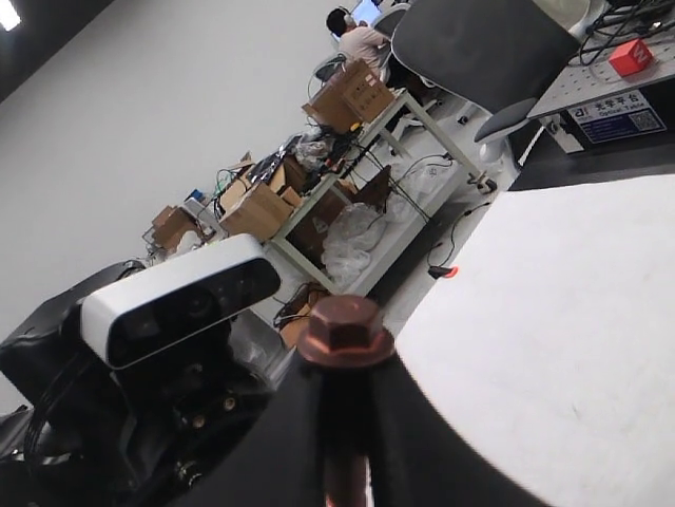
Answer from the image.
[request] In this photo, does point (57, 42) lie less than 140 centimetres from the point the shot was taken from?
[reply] No.
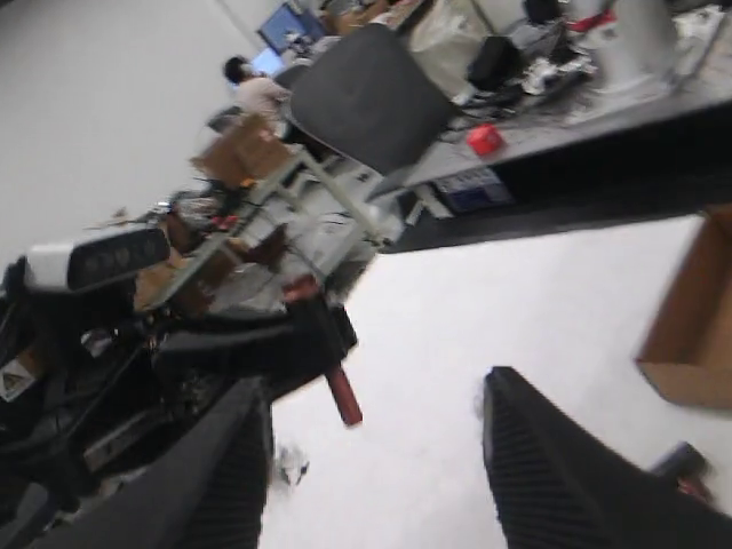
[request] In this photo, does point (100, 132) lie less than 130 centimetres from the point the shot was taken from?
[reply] No.
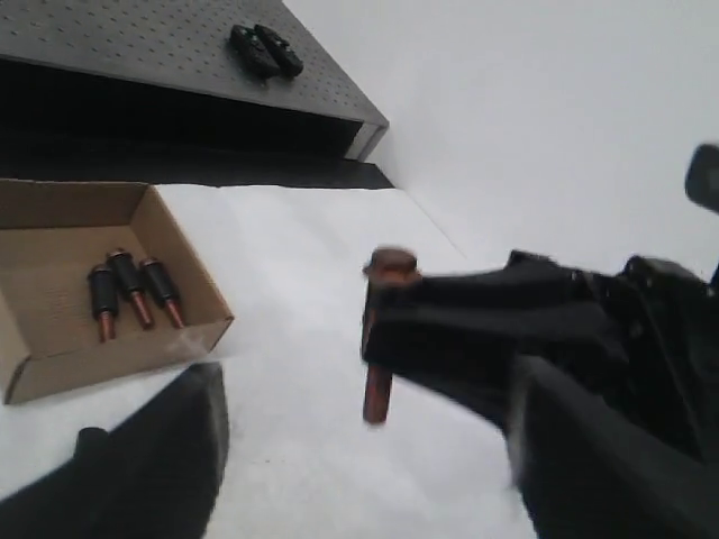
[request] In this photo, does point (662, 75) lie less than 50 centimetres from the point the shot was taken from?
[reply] No.
